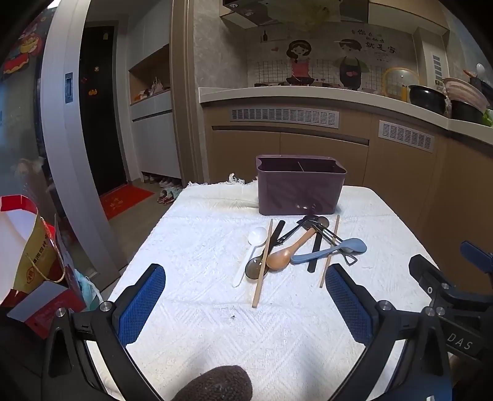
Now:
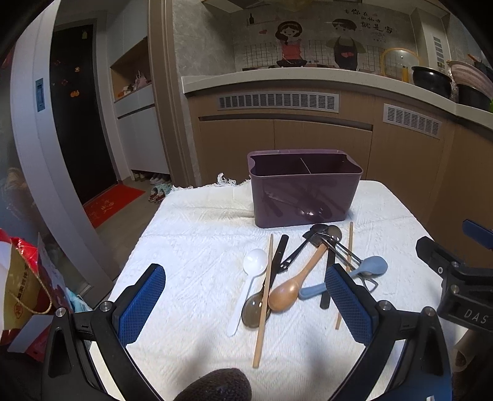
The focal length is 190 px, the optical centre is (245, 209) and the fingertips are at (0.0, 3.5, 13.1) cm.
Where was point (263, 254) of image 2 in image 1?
[264, 231]
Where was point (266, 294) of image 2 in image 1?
[264, 257]
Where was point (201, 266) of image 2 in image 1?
[214, 239]
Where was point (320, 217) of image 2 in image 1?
[312, 210]
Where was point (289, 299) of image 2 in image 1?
[283, 262]
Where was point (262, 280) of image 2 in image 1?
[262, 249]
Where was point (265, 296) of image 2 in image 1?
[264, 258]
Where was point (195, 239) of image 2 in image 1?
[210, 221]
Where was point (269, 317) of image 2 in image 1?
[266, 273]
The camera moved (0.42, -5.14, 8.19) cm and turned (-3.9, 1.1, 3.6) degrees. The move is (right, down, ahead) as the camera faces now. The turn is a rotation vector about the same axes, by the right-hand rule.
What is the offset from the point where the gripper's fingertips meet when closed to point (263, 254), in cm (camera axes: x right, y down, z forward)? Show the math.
Match in image 1: (264, 231)
Lens distortion: small
With the camera's turn undone = (264, 231) rotated by (3.9, -1.1, -3.6) degrees = (261, 217)
Parallax in y = 217 - 254 = -37 px
Pixels from centre = 217 - 209 = 8 px
Depth = (focal length · move down - pixels from centre · move ahead) / parallax = (190 · (-5.14) - 8 · 8.19) / (-37) = (-976.6 - 65.52) / (-37) = -1042.12 / (-37) = 28.2 cm
Right of the camera = (x - centre x) · depth / focal length = (263 - 245) · 28.2 / 190 = 2.7 cm
Down from the camera = (y - centre y) · depth / focal length = (254 - 209) · 28.2 / 190 = 6.7 cm
From the fingertips = (right, down, depth) - fingertips = (2.7, 6.7, 28.2) - (0.0, 3.5, 13.1) = (2.7, 3.2, 15.1) cm
Between the fingers? no
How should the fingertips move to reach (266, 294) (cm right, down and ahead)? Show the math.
Match in image 1: (264, 257)
Lens distortion: too large to triangulate
Estimated depth ≈ 21.7 cm
Right of the camera ≈ 2.6 cm
Down from the camera ≈ 10.4 cm
From the fingertips = (right, down, depth) - fingertips = (2.6, 10.4, 21.7) - (0.0, 3.5, 13.1) = (2.6, 6.9, 8.6) cm
Between the fingers? no
